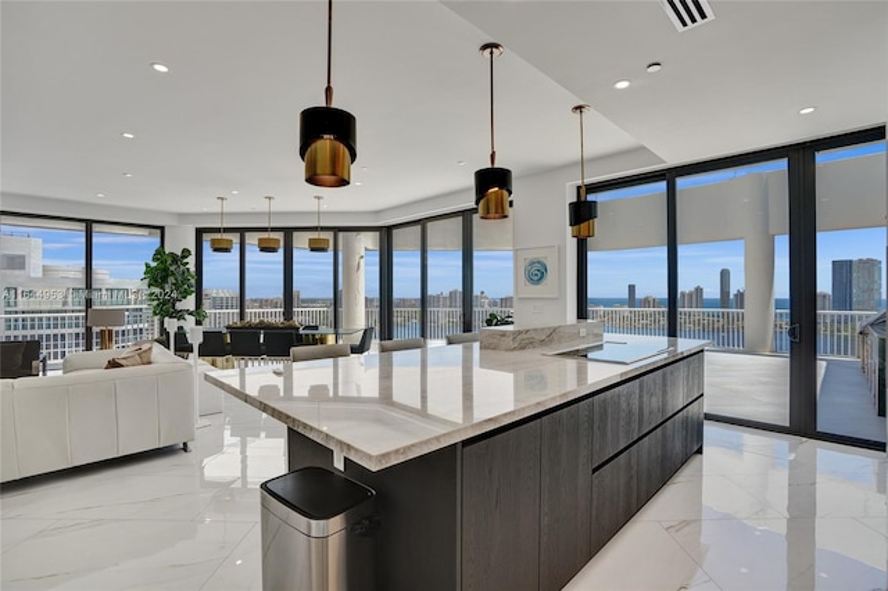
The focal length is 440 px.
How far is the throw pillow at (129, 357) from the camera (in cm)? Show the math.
Edges: (107, 361), (152, 354)
Real size ≈ 36.9 cm
Size in pixels = √((152 - 107)² + (361 - 354)²) = 46 px
Depth = focal length × real size / size in pixels = 440 × 36.9 / 46 = 353.0 cm
